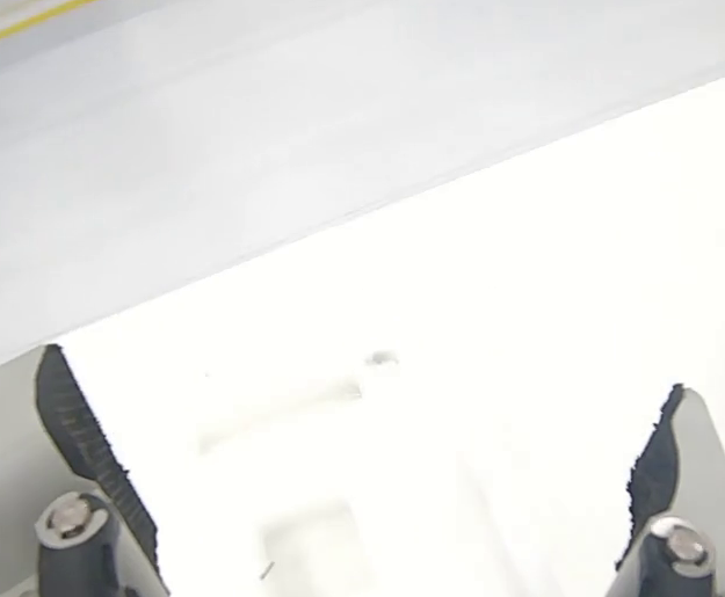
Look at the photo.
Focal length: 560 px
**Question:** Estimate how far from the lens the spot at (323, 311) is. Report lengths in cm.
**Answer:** About 37cm.

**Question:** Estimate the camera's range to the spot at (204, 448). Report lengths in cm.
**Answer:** About 30cm.

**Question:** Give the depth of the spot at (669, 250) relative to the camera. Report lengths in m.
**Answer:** About 0.37m.

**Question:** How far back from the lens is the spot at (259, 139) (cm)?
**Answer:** About 166cm.

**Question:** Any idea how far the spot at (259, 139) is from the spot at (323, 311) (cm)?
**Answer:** About 139cm.

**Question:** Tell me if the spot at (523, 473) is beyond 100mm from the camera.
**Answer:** Yep.

